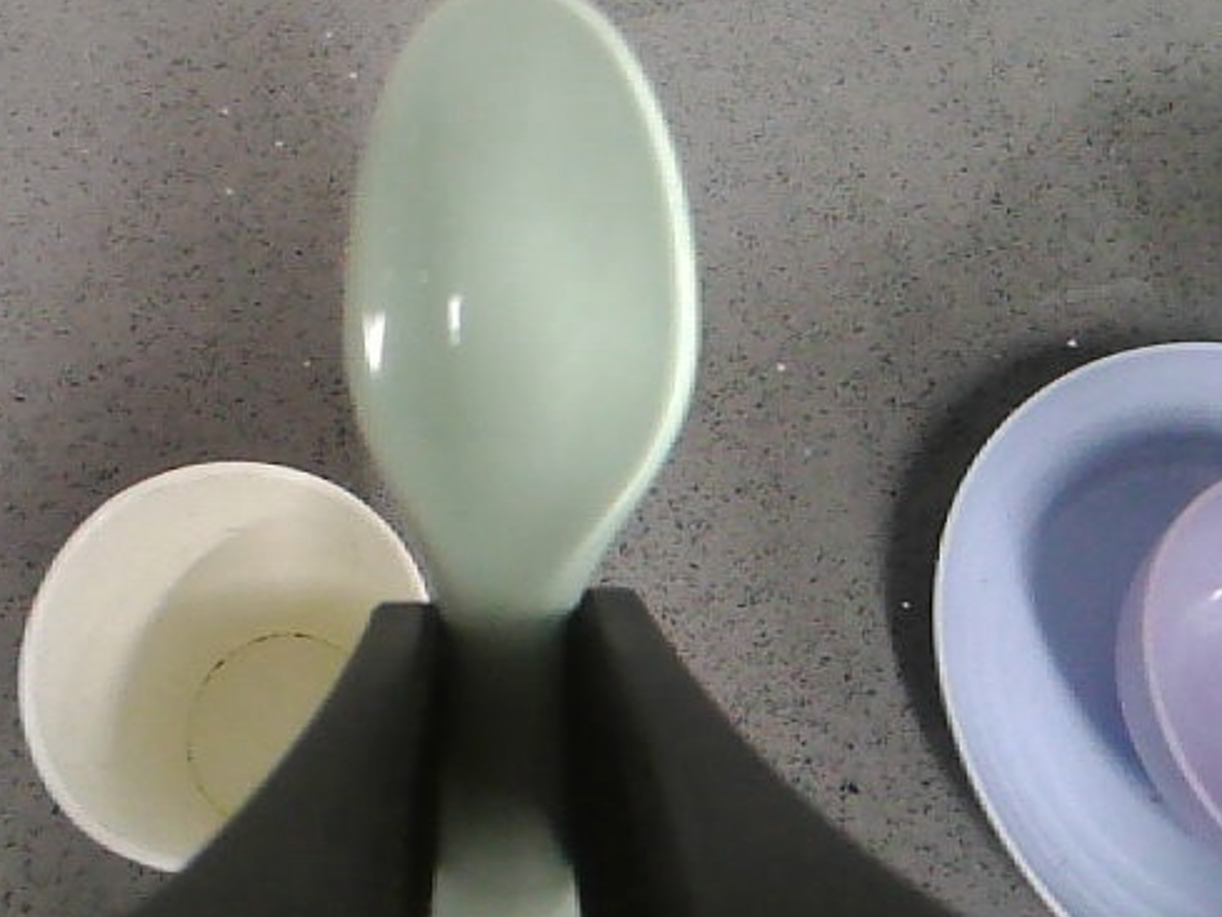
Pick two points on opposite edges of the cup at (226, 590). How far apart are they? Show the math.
Actual size ≈ 8.5 cm
Edge pixels: (50, 791), (323, 482)
Apparent size = √((323 − 50)² + (791 − 482)²) = 412 px
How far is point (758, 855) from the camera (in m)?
0.075
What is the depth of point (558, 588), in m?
0.116
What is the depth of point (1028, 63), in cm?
51.1
